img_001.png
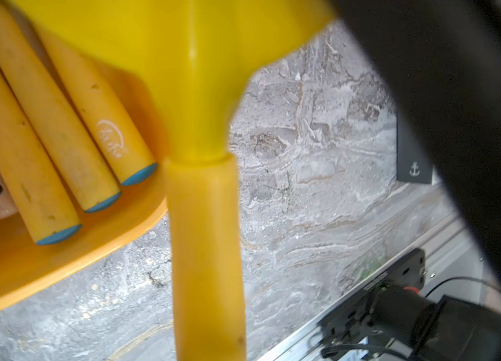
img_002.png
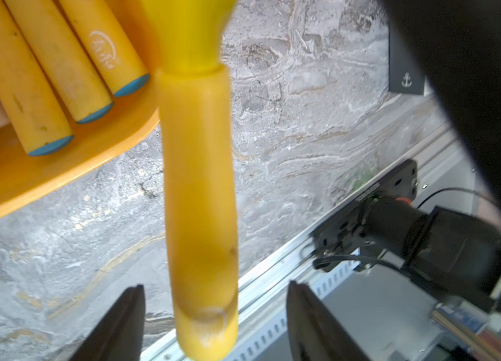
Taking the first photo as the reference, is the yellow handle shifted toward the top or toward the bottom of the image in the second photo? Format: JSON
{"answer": "toward the top"}
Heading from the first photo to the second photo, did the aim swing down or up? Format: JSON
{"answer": "down"}
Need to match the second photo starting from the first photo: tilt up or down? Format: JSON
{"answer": "down"}
